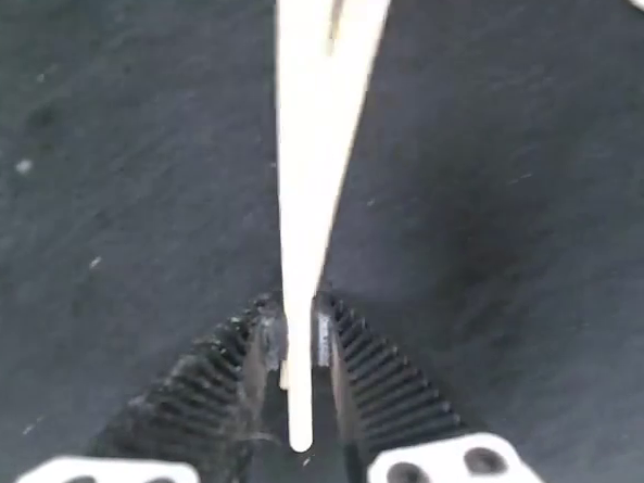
The estimated depth of the spot at (23, 364) from the camera is 0.112 m.
The distance from the camera to the spot at (236, 61) is 0.097 m.
The distance between the lens and the spot at (131, 467) is 0.074 m.
The distance from the camera to the spot at (456, 71) exceeds that to the spot at (517, 468) by 0.032 m.
Seen from the camera, of the spot at (129, 218) and the spot at (611, 279) the further one is the spot at (611, 279).
